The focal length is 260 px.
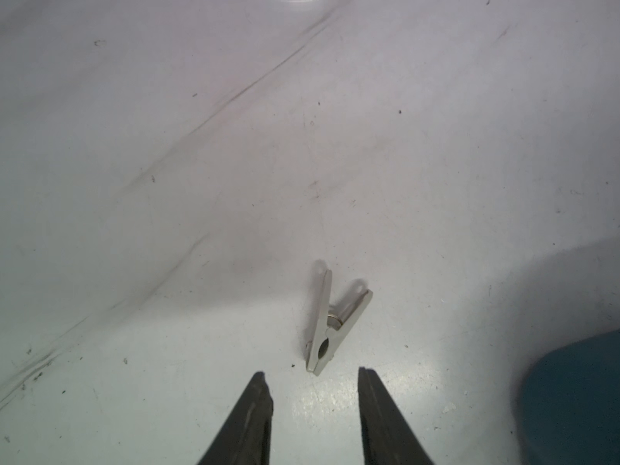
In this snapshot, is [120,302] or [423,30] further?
[423,30]

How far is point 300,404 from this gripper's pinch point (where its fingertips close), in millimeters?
78

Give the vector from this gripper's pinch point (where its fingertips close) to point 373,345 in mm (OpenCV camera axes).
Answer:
(41, 16, 68)

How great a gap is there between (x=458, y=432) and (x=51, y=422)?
0.242 meters

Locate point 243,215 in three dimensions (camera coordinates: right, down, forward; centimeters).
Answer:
(-3.9, -0.9, 15.4)

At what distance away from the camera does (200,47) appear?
15.1cm

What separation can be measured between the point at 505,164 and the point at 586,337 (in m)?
0.125

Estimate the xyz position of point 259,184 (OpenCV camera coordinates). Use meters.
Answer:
(-0.030, -0.027, 0.155)

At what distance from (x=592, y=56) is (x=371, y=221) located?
0.190 m

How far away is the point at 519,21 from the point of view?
0.175m

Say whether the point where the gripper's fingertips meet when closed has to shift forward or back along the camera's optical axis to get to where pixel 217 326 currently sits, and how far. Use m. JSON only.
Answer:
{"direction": "forward", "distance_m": 0.056}

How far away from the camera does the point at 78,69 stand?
14.3 centimetres

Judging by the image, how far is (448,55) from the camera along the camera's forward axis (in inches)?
6.67

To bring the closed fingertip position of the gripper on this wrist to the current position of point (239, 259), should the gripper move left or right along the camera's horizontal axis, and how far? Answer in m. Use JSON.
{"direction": "left", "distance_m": 0.040}

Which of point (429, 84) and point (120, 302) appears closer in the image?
point (120, 302)

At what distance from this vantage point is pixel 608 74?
0.602 ft

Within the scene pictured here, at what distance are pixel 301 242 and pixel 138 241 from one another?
94 mm

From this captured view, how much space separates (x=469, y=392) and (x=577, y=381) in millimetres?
57

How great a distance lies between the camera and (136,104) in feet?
0.480

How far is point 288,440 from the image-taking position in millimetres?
157

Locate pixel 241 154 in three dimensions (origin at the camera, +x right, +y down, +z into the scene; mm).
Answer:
(-41, -43, 154)

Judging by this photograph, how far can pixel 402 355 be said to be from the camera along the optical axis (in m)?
0.165

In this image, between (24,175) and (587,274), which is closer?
(24,175)

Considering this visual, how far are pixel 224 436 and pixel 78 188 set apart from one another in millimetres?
151

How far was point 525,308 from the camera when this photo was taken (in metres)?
0.176
